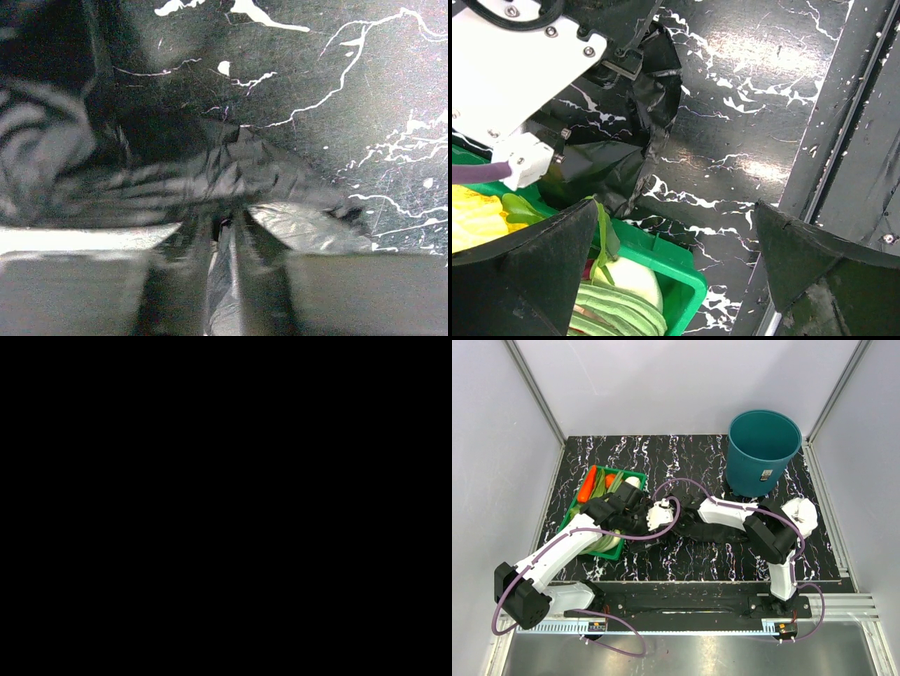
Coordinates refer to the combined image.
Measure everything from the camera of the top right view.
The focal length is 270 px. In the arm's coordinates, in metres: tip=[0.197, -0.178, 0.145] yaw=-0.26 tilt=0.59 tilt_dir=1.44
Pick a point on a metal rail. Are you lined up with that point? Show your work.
Metal rail: at (839, 140)
Spot straight below the gripper: (686, 152)
Error right in the image ≈ 0.150 m
Error up in the image ≈ 0.017 m
Image right, in the arm's axes = (cos(yaw), sin(yaw)) = (cos(-0.26), sin(-0.26)) = (0.966, -0.257)
Image up, in the arm's axes = (-sin(yaw), cos(yaw)) = (0.257, 0.966)
Move = error right * image right + error up * image up = 0.150 * (0.966, -0.257) + 0.017 * (0.257, 0.966) = (0.149, -0.022) m
New position = tip + move = (0.197, -0.178) + (0.149, -0.022) = (0.346, -0.200) m
Distance to move = sqrt(0.149^2 + (-0.022)^2) = 0.151 m
Lined up (within 0.02 m)? 0.151 >= 0.02, so no
